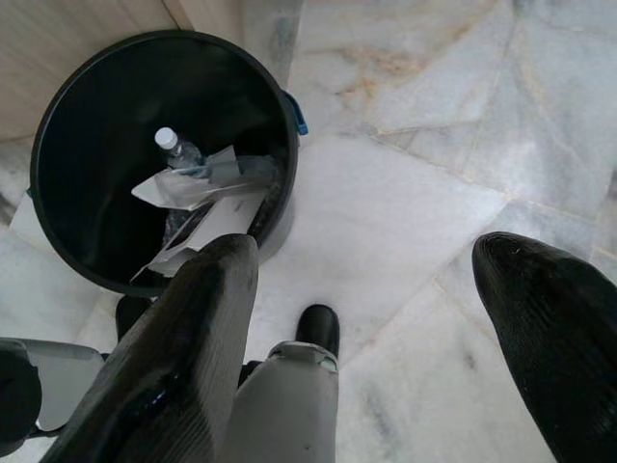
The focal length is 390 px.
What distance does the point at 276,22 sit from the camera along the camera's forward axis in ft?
2.317

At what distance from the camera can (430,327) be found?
0.648 m

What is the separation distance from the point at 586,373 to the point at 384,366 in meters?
0.626

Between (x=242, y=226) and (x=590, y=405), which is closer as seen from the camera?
(x=590, y=405)

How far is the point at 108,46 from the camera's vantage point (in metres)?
0.454

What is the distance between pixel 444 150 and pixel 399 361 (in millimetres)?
365

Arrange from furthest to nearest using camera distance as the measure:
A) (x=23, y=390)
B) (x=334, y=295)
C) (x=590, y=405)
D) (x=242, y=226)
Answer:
(x=334, y=295) → (x=242, y=226) → (x=23, y=390) → (x=590, y=405)

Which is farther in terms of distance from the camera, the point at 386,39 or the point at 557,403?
the point at 386,39

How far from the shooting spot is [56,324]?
698 mm

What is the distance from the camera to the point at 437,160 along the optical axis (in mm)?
676

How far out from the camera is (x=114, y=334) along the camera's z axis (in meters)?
0.689

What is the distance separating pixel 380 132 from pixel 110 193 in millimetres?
441

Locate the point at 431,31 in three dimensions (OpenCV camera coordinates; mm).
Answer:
(223, -343, 693)

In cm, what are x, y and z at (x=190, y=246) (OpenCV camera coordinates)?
(-13.3, 2.4, 45.2)

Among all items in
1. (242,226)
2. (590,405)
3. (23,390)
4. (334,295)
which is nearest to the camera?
(590,405)

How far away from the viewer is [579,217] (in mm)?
660

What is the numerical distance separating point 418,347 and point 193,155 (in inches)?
18.73

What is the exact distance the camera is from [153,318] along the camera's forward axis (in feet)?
0.205

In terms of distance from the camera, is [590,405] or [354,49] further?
[354,49]

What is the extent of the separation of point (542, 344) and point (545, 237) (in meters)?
0.692

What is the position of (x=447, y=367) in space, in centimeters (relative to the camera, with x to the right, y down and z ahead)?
(23.4, 23.5, 64.1)

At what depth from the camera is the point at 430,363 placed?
2.108 ft

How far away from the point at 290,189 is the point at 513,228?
44.2 cm
